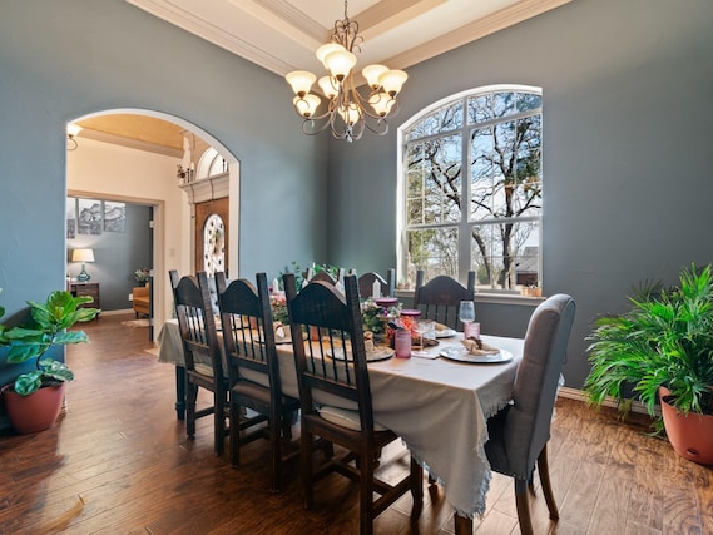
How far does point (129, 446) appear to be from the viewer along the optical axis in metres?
2.37

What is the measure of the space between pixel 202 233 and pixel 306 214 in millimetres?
1774

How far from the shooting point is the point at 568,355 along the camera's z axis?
3.33m

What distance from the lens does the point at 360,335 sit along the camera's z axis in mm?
1486

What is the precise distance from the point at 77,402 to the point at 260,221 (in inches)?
96.6

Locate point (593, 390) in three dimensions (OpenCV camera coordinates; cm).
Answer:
(178, 93, 284)

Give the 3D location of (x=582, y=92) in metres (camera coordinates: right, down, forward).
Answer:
(1.96, -1.53, 3.28)

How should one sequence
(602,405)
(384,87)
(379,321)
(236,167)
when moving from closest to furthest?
1. (379,321)
2. (384,87)
3. (602,405)
4. (236,167)

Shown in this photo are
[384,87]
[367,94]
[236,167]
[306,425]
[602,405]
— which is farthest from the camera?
[367,94]

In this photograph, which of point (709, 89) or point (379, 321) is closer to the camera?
point (379, 321)

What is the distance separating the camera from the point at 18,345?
2.54 m

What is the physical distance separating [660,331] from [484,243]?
1.75m

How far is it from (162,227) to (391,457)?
17.4 ft

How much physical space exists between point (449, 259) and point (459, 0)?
98.3 inches

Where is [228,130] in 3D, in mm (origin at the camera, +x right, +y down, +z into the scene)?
(-1405, -1497, 4023)

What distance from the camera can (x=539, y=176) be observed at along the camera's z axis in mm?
3616

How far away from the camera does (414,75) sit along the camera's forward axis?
435cm

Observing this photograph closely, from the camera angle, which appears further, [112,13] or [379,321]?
[112,13]

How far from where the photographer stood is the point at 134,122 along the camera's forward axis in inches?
225

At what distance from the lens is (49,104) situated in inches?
111

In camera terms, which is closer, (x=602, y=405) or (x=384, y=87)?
(x=384, y=87)

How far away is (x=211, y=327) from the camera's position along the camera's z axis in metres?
2.17

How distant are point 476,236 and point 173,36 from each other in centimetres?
362
